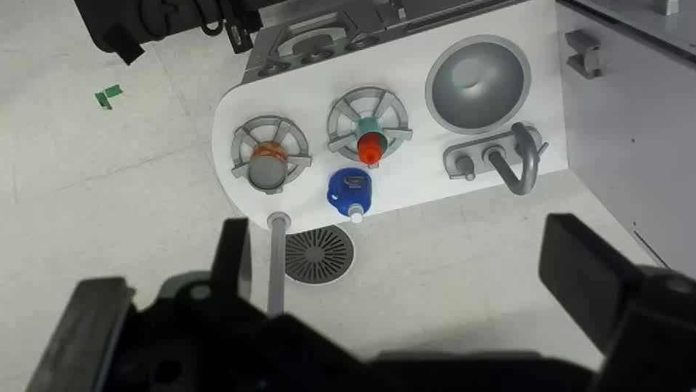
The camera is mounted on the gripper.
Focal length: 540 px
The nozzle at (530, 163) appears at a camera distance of 85.5cm.
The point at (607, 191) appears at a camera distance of 86.1cm.
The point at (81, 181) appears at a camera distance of 140.5cm.
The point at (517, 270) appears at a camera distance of 166.4cm.
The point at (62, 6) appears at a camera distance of 117.9cm.
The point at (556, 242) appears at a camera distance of 15.9cm.
